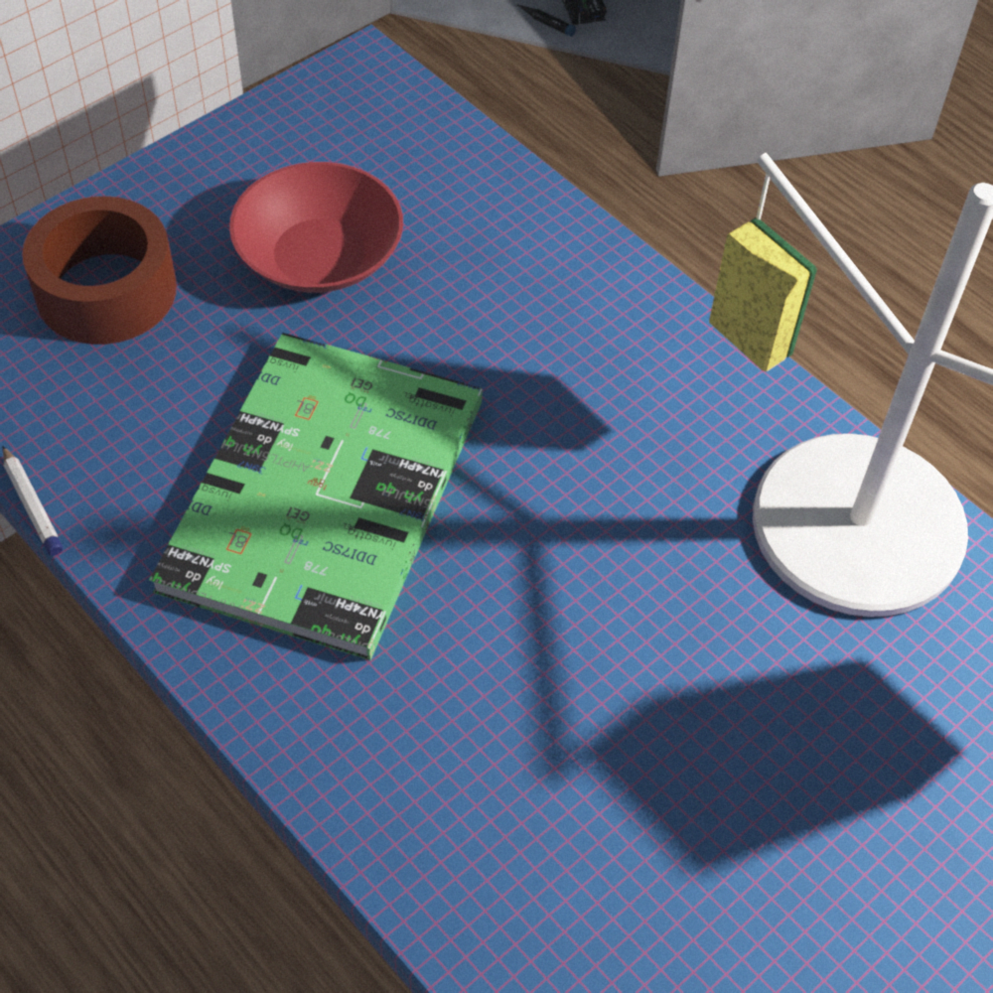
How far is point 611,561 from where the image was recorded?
1098 mm

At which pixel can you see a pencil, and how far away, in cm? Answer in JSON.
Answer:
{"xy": [32, 503], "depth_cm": 110.0}

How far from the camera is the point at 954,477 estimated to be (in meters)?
2.020

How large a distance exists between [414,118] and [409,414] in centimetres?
32.3

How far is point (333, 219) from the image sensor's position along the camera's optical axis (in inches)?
49.88

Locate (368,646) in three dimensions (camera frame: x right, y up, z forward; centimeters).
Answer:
(-8.2, -9.7, 103.8)

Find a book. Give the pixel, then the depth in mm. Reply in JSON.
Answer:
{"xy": [320, 496], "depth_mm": 1102}

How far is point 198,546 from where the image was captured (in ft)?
3.532

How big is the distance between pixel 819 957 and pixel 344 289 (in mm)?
598

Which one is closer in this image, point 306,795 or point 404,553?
point 306,795

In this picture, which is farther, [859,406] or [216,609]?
[859,406]

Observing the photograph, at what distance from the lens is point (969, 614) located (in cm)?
108.2

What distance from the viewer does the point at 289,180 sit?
1.258m

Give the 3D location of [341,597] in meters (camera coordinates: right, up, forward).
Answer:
(-0.102, -0.066, 1.057)

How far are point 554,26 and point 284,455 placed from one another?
60.06 inches

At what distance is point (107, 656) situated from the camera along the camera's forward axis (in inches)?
72.56

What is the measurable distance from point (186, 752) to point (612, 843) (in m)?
0.899

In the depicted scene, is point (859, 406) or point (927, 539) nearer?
point (927, 539)

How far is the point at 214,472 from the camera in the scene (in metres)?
1.111
